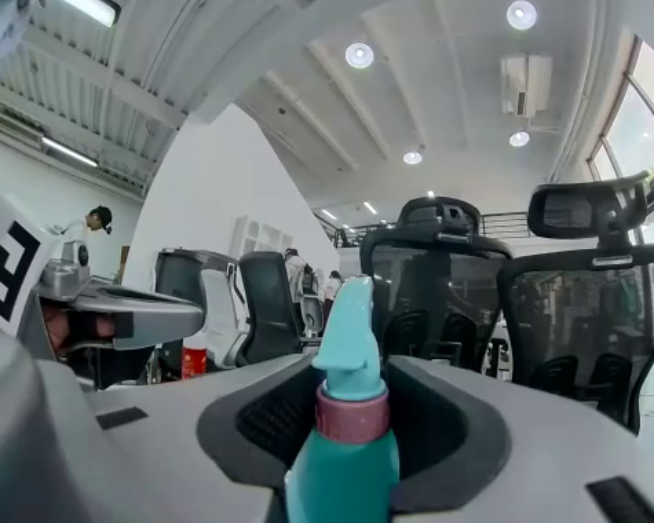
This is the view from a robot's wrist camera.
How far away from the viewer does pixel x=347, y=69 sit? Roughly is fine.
About 3.7 metres.

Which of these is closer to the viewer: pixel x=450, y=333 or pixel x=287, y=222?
Pixel x=450, y=333, I think.

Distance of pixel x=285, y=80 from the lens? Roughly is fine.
The camera is 4.1 metres from pixel x=285, y=80.

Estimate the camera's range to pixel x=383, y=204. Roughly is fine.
Estimated at 6.0 metres.

